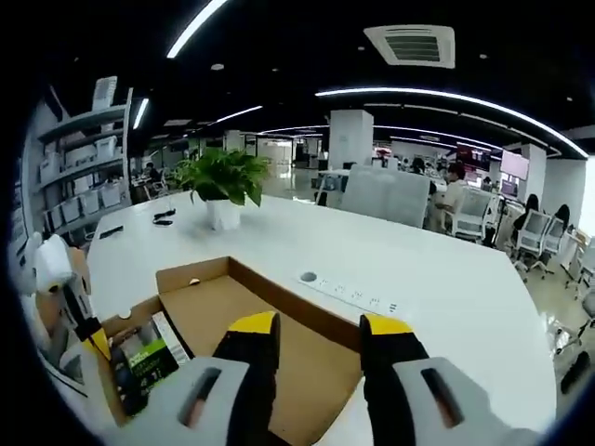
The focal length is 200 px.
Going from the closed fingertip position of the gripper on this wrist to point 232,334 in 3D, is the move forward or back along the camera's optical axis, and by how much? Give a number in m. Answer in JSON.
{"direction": "back", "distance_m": 0.052}

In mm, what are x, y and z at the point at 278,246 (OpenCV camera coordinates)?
(-111, 64, 623)

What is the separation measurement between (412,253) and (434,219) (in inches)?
86.97

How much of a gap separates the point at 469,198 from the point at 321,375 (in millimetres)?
2512

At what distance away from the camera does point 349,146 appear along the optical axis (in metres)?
5.090

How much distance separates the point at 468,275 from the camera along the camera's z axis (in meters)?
0.460

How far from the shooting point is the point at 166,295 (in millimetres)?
235

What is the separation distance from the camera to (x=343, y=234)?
2.407 feet

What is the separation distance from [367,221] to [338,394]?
80.2cm

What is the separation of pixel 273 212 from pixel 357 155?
15.603ft

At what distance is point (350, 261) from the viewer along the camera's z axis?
0.551 metres

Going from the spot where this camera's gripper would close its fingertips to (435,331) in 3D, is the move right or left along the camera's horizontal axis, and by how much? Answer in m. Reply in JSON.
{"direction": "right", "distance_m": 0.230}

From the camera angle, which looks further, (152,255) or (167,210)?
(167,210)

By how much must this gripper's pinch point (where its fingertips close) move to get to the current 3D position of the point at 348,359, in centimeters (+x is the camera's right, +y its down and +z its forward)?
(3.3, 11.3, 7.8)

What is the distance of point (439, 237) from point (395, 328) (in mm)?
843

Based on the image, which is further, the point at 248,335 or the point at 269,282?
the point at 269,282

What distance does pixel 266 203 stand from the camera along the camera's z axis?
43.91 inches

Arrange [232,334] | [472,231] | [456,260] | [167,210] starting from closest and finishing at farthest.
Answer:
[232,334] → [456,260] → [167,210] → [472,231]

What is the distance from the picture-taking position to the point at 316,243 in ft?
2.137

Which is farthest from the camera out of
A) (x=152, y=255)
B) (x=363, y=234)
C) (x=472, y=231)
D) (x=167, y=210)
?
(x=472, y=231)

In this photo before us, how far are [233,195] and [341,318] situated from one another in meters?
0.566

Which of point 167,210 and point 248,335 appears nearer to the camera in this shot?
point 248,335

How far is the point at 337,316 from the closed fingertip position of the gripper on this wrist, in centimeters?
12.8

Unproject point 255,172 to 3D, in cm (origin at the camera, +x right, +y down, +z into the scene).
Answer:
(-21.0, -19.9, 67.3)

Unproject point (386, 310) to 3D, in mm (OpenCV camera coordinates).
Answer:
(152, 174, 362)

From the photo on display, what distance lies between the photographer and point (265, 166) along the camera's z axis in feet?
2.289

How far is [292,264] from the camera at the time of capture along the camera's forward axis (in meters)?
0.527
